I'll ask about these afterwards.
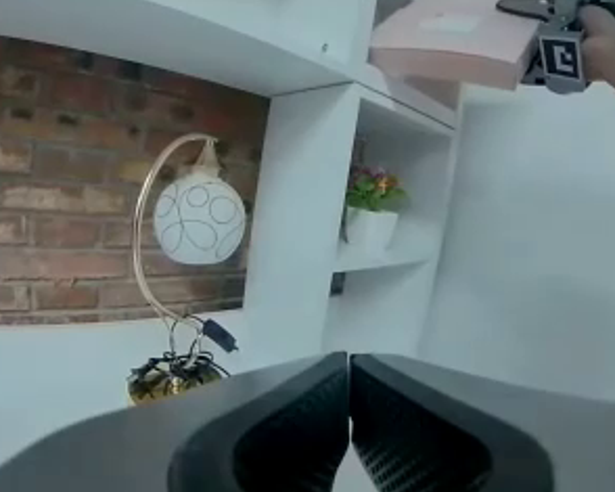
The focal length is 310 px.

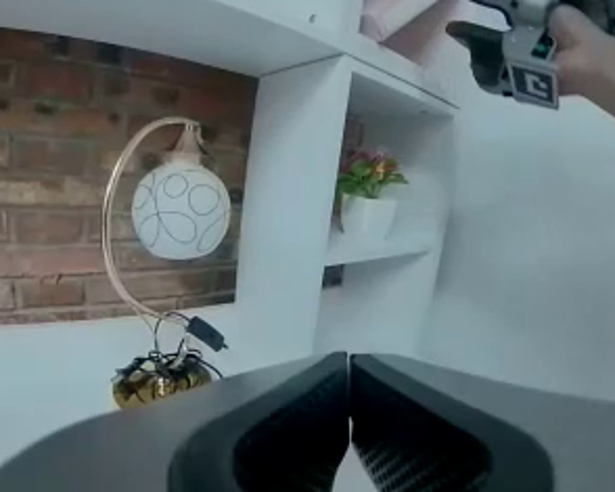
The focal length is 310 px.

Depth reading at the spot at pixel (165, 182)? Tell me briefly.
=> Roughly 36.7 centimeters from the viewpoint.
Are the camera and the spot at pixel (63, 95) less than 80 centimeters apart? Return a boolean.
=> true
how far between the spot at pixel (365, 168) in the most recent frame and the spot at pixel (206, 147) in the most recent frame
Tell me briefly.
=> approx 30.6 centimeters
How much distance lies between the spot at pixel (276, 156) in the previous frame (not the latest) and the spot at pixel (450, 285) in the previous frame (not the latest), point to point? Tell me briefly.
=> Straight line: 48.3 centimeters.
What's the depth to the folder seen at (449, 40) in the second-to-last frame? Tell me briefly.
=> The depth is 31.4 centimeters.
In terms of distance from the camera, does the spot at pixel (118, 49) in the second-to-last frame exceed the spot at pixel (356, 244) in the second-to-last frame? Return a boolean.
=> false
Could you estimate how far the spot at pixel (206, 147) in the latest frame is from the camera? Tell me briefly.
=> 56.7 centimeters.
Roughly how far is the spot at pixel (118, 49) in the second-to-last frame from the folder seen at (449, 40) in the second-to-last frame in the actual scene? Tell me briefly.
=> Roughly 44.5 centimeters.
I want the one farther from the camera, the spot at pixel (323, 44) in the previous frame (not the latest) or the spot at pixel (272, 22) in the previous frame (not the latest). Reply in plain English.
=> The spot at pixel (272, 22) in the previous frame (not the latest), by depth.
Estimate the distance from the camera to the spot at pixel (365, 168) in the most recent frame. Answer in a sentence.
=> The spot at pixel (365, 168) in the most recent frame sits about 46.3 centimeters away.
